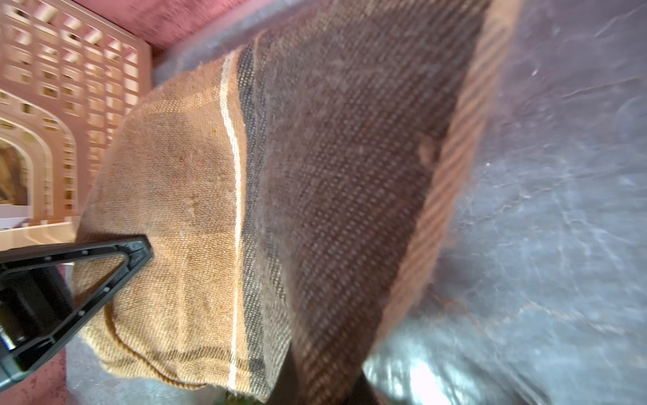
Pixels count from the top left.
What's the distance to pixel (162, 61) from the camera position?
36.0cm
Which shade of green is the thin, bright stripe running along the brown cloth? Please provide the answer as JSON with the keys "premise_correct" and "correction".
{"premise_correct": false, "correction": "The thin, bright stripe on the brown cloth is white, not green."}
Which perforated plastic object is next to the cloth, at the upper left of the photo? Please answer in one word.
Basket
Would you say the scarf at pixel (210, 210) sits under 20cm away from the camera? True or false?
True
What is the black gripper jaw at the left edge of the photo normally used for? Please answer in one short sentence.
It is normally used for grasping and holding objects.
